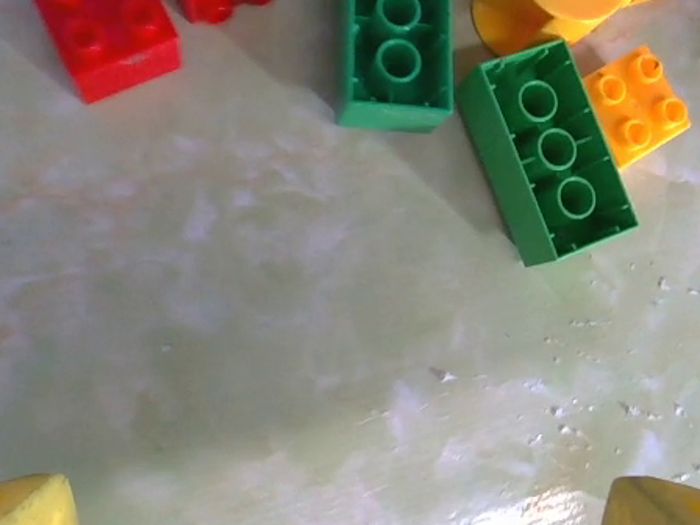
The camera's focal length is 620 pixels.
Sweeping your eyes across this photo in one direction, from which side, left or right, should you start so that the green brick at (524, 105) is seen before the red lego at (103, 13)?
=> right
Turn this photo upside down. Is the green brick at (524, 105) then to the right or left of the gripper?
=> left
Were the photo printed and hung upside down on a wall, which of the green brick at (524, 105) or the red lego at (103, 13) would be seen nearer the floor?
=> the red lego
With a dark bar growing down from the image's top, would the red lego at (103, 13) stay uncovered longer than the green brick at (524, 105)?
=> no
